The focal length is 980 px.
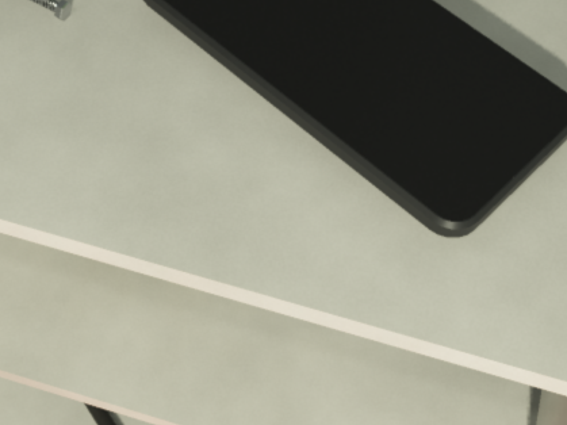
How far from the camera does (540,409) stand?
408 mm

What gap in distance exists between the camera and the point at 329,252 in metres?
0.29

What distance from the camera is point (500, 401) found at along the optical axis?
0.41m

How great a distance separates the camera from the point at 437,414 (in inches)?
16.08

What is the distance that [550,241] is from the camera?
0.30 meters

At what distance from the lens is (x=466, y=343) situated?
279 millimetres

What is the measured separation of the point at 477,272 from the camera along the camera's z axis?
29.1 centimetres
